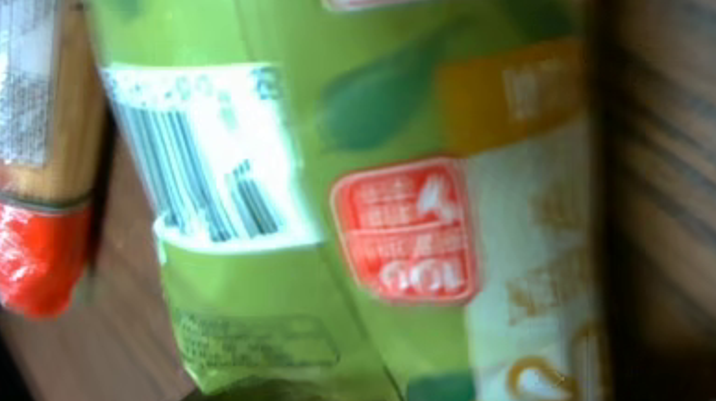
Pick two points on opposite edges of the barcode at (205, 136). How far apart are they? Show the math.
Physical size: about 1.9 cm
Opposite edges: (188, 73), (234, 241)
Size in the image = sqrt((234 - 188)^2 + (241 - 73)^2) = 174 px
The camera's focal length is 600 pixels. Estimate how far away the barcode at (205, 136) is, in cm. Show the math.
Distance = focal length * physical size / size in the image = 600 * 1.9 / 174 = 6.6 cm
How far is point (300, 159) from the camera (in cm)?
6.4
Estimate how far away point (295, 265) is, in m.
0.069
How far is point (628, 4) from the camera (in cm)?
8.0
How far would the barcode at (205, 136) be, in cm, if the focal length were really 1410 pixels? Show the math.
Distance = focal length * physical size / size in the image = 1410 * 1.9 / 174 = 15.4 cm
